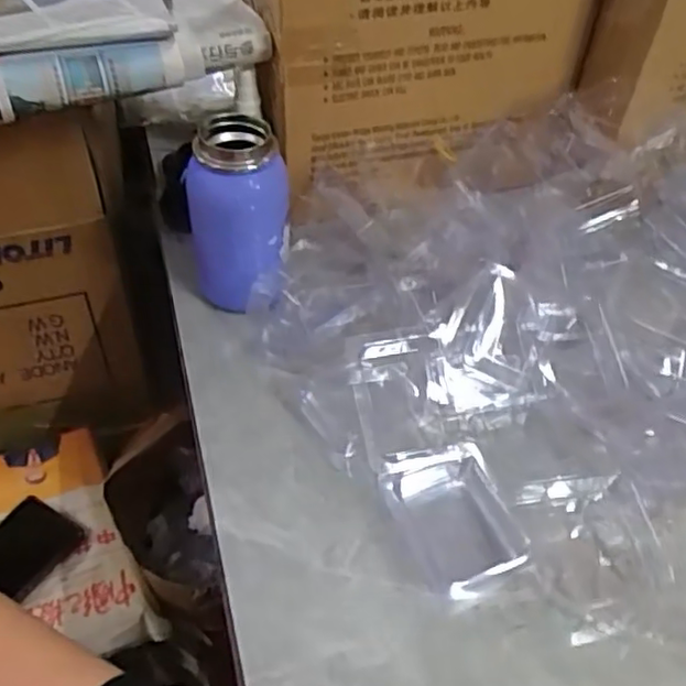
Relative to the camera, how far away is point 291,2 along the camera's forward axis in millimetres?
518

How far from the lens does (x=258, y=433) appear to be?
1.593 feet

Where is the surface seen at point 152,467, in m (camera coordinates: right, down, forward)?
(-0.228, 0.149, 0.844)

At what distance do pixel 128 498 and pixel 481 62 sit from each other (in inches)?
24.59

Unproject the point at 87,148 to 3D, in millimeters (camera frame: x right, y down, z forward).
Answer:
(-221, -169, 611)

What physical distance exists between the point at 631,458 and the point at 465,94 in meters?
0.344

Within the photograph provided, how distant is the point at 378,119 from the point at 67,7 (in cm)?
25.9

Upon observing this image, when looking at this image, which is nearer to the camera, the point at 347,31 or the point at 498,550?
the point at 498,550

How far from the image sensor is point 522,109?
640mm

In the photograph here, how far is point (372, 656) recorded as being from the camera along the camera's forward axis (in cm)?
39.1

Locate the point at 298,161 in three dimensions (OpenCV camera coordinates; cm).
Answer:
(-3.8, -15.8, 61.0)

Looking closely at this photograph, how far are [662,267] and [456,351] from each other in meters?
0.177

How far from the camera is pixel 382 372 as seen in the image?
1.675 feet

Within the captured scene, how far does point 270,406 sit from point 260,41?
0.937 feet

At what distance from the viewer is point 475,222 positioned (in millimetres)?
600

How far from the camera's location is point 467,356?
1.668 feet

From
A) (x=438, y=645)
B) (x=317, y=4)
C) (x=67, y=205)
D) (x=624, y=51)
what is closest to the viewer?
(x=438, y=645)

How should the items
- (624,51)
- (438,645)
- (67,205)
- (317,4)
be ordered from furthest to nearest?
(67,205), (624,51), (317,4), (438,645)

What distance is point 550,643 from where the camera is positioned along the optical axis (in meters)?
0.398

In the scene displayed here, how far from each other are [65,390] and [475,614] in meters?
0.585

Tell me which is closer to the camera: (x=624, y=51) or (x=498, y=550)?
(x=498, y=550)

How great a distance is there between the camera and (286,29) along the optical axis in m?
0.533

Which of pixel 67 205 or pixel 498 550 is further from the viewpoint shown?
pixel 67 205
